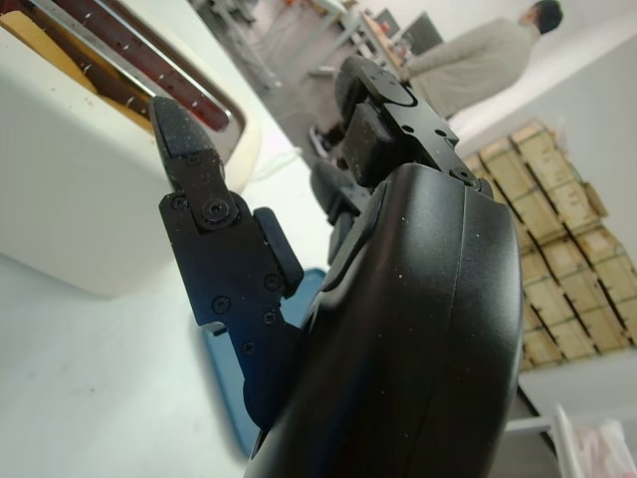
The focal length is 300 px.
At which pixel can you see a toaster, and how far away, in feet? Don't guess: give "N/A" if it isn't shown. (90, 189), 0.5 ft
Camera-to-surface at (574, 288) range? Around 9.3 ft
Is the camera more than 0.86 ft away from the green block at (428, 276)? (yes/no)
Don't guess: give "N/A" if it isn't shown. N/A
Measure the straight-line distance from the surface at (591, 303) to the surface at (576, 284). Around 0.7 ft
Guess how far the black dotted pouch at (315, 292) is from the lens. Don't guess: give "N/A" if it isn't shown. N/A
